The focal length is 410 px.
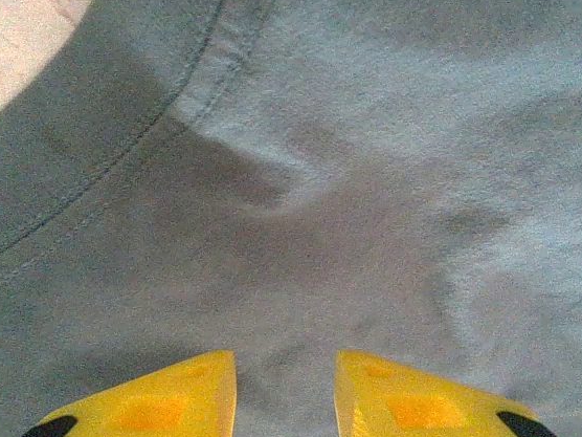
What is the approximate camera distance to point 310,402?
0.160 meters

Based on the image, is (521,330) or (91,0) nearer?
(91,0)

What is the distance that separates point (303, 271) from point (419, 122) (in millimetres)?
58

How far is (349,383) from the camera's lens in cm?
7.7

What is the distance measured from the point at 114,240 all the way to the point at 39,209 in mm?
20

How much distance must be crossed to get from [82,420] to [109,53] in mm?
75

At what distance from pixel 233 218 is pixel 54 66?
0.057 meters

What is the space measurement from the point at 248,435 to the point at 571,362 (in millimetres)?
155

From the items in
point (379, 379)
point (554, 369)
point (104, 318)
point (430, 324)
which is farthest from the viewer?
point (554, 369)

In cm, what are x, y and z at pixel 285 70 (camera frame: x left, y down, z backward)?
(0.1, -3.8, -10.4)

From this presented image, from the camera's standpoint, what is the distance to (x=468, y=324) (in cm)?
16.4

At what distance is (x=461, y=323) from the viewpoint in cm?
16.3

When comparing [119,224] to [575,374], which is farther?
[575,374]

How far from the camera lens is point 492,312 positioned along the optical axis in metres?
0.166

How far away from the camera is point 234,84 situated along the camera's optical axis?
0.103m

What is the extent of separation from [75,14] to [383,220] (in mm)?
99

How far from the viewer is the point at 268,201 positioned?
0.118 m

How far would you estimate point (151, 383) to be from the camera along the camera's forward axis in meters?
0.074

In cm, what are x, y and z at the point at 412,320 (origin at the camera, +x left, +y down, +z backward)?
(-4.6, 3.8, -15.5)

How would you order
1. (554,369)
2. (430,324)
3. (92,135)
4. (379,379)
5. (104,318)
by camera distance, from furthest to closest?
(554,369), (430,324), (104,318), (92,135), (379,379)

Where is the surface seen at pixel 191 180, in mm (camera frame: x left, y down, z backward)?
(27, -10, -109)

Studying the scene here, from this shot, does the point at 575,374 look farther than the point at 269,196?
Yes

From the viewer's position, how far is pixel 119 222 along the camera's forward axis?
0.109m
